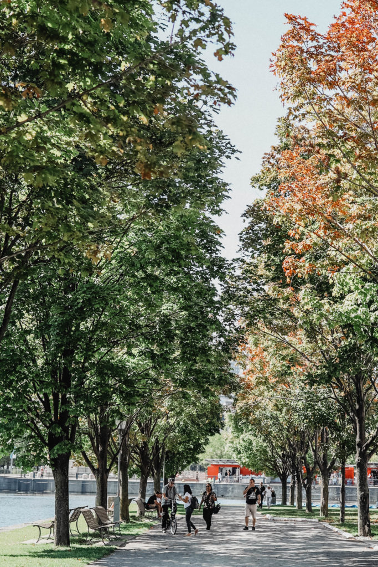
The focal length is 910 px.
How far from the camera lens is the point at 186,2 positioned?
9149mm

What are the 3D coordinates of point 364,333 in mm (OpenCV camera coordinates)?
(3784, 1069, 19370)

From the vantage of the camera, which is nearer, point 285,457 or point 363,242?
point 363,242

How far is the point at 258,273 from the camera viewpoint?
2673 centimetres

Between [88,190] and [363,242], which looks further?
[363,242]

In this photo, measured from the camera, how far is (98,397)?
22.8m

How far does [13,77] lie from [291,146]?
8.74m

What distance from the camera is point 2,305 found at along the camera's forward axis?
20.4 m

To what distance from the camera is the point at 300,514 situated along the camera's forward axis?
179 feet

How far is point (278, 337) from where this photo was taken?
31734 mm

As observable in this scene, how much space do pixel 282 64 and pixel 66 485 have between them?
14.8m

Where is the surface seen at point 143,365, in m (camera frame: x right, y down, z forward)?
(-1.25, 2.24, 24.82)

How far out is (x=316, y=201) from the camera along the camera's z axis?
693 inches

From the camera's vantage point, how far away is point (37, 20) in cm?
820

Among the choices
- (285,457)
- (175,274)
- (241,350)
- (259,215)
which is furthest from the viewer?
(285,457)

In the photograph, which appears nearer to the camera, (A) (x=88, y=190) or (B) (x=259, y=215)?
(A) (x=88, y=190)

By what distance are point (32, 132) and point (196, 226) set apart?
29.5 feet

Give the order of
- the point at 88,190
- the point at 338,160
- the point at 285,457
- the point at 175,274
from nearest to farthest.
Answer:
the point at 88,190, the point at 338,160, the point at 175,274, the point at 285,457

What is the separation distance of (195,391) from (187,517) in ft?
14.9

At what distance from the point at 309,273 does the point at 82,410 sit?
22.0ft

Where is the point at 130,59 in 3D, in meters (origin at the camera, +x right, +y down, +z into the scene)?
(-0.71, -2.76, 11.45)

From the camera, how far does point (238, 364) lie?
144 feet

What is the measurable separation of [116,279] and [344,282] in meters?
5.08
